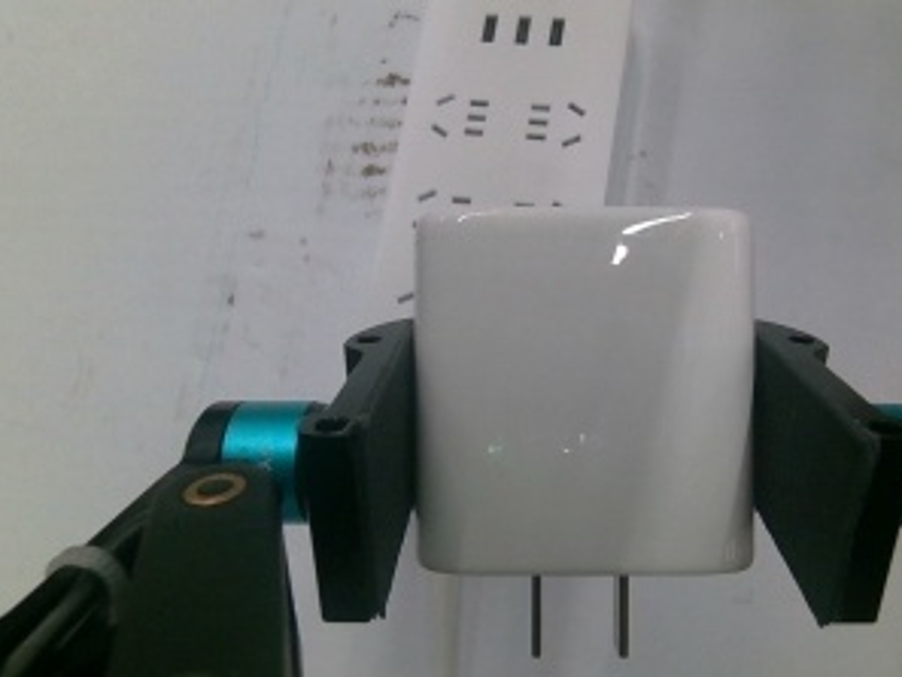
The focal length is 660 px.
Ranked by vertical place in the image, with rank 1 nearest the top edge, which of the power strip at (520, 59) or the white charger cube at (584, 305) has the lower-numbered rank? the power strip
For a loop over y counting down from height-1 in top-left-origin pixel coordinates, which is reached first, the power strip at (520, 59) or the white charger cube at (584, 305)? the white charger cube
